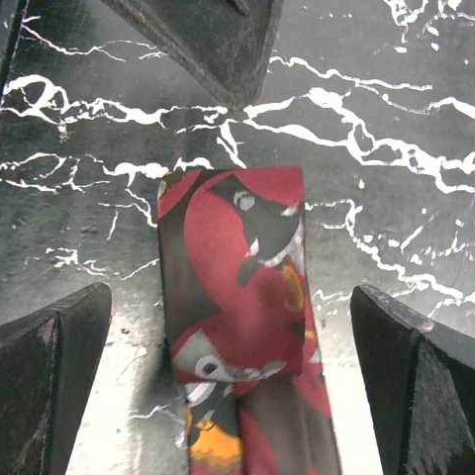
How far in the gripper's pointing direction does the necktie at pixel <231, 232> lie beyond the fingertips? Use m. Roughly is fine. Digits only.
0.03

